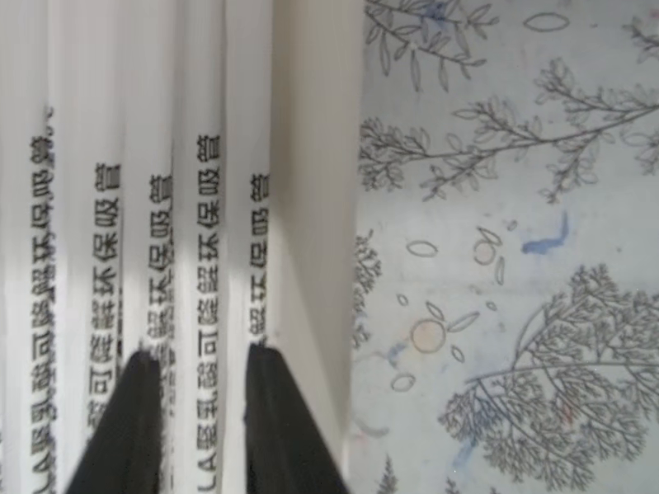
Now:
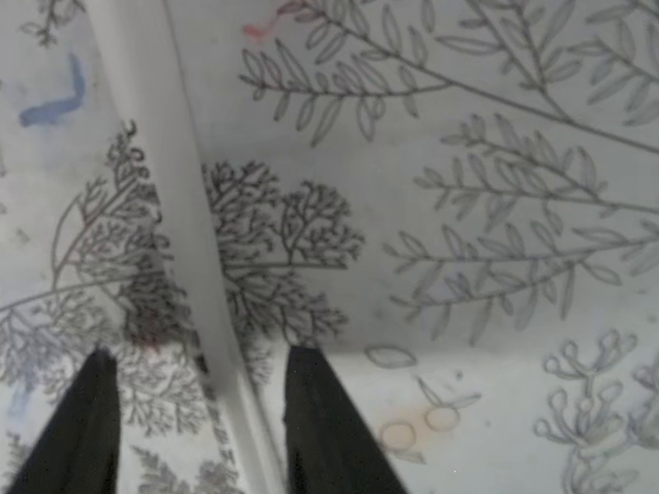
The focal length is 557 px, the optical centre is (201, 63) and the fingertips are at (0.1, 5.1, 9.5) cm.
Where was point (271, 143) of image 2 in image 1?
out of view
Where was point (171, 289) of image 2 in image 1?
[591, 376]
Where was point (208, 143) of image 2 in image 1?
[635, 277]
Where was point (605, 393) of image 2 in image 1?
out of view
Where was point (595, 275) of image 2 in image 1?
out of view
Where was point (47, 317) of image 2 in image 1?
[501, 389]
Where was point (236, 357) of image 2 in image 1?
[623, 431]
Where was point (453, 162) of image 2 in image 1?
out of view
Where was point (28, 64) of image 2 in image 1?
[537, 214]
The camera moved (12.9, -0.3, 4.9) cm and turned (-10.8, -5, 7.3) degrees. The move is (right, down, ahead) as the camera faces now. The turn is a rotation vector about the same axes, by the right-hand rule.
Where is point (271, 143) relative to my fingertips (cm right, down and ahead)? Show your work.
Same point in image 1: out of view, so can't triangulate
Depth by eye ~ 9.1 cm
Right of the camera = (x - centre x) * depth / focal length = (271 - 201) * 9.1 / 557 = 1.1 cm
Down from the camera = (y - centre y) * depth / focal length = (143 - 63) * 9.1 / 557 = 1.3 cm
Offset = (right, down, depth) - fingertips = (1.1, 1.3, 9.1) - (0.1, 5.1, 9.5) = (1.0, -3.8, -0.4) cm
If I closed now, would that point be between the fingertips? no
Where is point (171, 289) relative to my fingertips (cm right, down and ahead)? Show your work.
Same point in image 1: (591, 376)
Lens distortion: small
Without the rotation = (591, 376) rotated by (10.8, 5, -7.3) degrees = (665, 213)
Disparity in x = 665 - 171 = 494 px
Pixels from centre = 665 - 201 = 464 px
Depth = (focal length * move right - pixels from centre * move ahead) / disparity = (557 * 12.9 - 464 * 4.9) / 494 = (7185.3 - 2273.6) / 494 = 4911.7 / 494 = 9.9 cm
Right of the camera ~ -0.6 cm
Down from the camera ~ 3.8 cm
Offset = (right, down, depth) - fingertips = (-0.6, 3.8, 9.9) - (0.1, 5.1, 9.5) = (-0.7, -1.3, 0.4) cm
If I closed now, would that point be between the fingertips? maybe
